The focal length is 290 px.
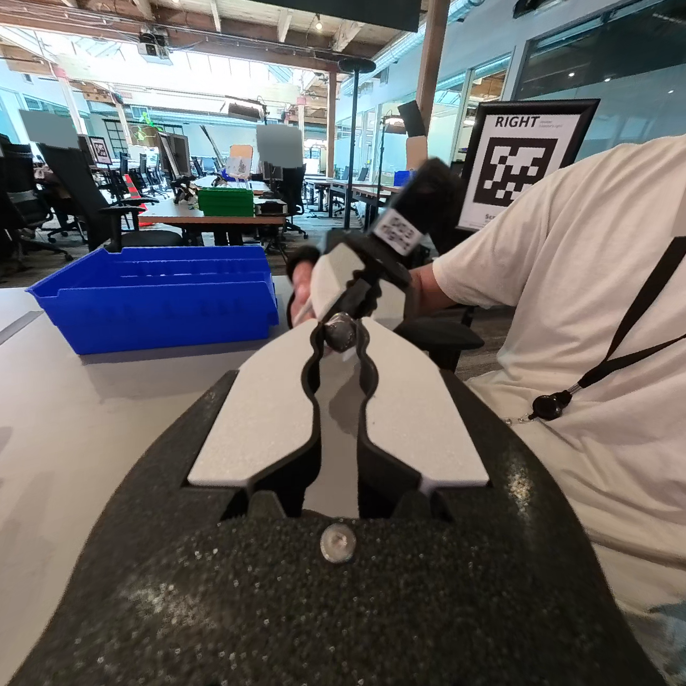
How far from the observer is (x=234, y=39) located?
4.96m

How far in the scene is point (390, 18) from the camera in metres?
3.13

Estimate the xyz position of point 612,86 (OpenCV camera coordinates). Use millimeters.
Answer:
(2774, -2642, 2966)

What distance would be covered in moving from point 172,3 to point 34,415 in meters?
7.41

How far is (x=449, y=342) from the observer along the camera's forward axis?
58.7 cm

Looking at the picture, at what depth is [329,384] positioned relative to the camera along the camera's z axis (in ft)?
1.25

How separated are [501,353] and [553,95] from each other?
15.274ft

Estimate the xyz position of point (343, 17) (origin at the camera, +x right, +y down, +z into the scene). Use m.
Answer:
(0.002, -3.463, 3.060)

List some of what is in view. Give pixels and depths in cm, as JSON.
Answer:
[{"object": "white shirt", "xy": [575, 297], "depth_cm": 37.0}, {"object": "pale table", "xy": [55, 408], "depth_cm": 32.2}, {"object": "blue bin", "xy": [155, 297], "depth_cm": 38.3}, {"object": "bolt", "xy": [338, 336], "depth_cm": 13.0}]

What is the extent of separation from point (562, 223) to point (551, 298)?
0.10 metres

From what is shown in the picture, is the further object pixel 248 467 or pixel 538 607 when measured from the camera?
pixel 248 467

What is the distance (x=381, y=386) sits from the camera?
3.46 inches

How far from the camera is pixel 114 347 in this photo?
0.41m

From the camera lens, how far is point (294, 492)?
73 millimetres

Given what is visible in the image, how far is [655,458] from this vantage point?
11.92 inches

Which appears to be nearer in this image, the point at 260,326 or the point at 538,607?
the point at 538,607

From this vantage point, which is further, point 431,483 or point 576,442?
point 576,442

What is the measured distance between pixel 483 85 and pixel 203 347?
18.990 feet
